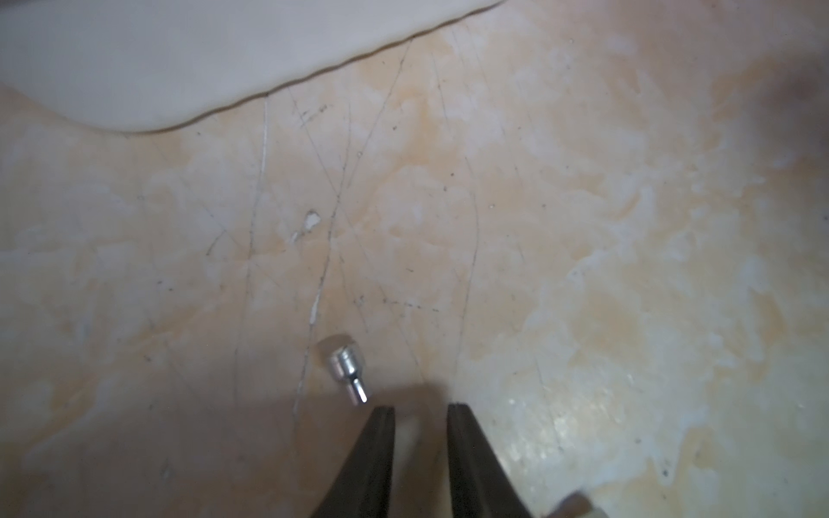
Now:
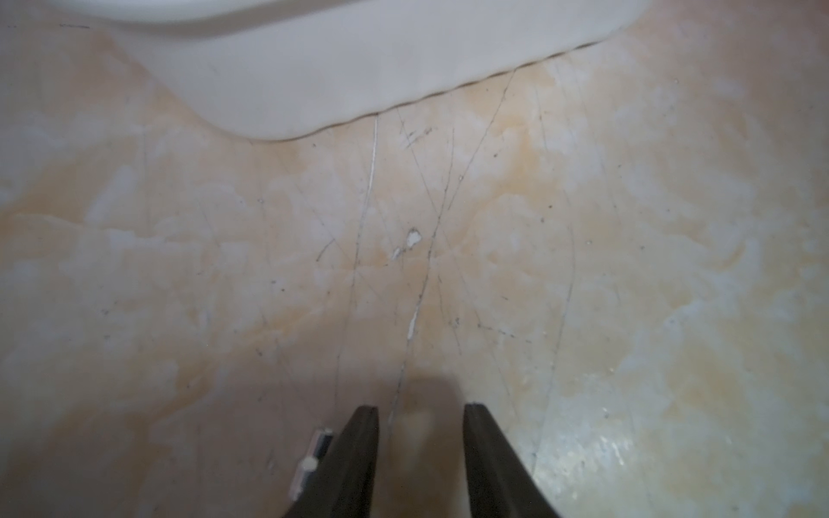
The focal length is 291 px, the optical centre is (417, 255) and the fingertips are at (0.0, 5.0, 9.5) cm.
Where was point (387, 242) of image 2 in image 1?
[284, 227]
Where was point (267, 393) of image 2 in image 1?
[159, 399]
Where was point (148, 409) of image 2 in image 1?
[21, 436]
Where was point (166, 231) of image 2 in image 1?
[31, 241]
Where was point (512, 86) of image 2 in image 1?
[409, 57]
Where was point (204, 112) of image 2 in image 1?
[49, 103]
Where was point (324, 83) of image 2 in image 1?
[176, 61]
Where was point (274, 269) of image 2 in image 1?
[160, 268]
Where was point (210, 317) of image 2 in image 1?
[88, 329]
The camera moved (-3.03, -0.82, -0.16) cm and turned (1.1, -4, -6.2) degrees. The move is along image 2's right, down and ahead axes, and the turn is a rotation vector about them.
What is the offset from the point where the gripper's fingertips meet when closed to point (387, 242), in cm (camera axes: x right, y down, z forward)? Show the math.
Match in image 1: (284, 227)
Lens distortion: small
Without the rotation = (284, 227) rotated by (-1.1, 4, 6.2) degrees = (311, 221)
Shift in x = 311 - 387 = -76 px
Pixels from centre = 311 - 417 = -106 px
Depth = (focal length · move right - pixels from centre · move ahead) / shift = (291 · (-3.03) - (-106) · (-0.16)) / (-76) = (-881.73 - 16.96) / (-76) = -898.69 / (-76) = 11.8 cm
Right of the camera = (x - centre x) · depth / focal length = (387 - 417) · 11.8 / 291 = -1.2 cm
Down from the camera = (y - centre y) · depth / focal length = (242 - 255) · 11.8 / 291 = -0.5 cm
From the fingertips = (right, down, depth) - fingertips = (-1.2, -0.5, 11.8) - (0.0, 5.0, 9.5) = (-1.2, -5.5, 2.3) cm
Between the fingers? no
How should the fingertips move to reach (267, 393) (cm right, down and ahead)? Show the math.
Match in image 1: (159, 399)
Lens distortion: small
Without the rotation = (159, 399) rotated by (-1.1, 4, 6.2) degrees = (178, 371)
Shift in x = 178 - 267 = -89 px
Pixels from centre = 178 - 417 = -239 px
Depth = (focal length · move right - pixels from centre · move ahead) / shift = (291 · (-3.03) - (-239) · (-0.16)) / (-89) = (-881.73 - 38.24) / (-89) = -919.97 / (-89) = 10.3 cm
Right of the camera ≈ -5.3 cm
Down from the camera ≈ 4.6 cm
From the fingertips = (right, down, depth) - fingertips = (-5.3, 4.6, 10.3) - (0.0, 5.0, 9.5) = (-5.3, -0.4, 0.8) cm
Between the fingers? no
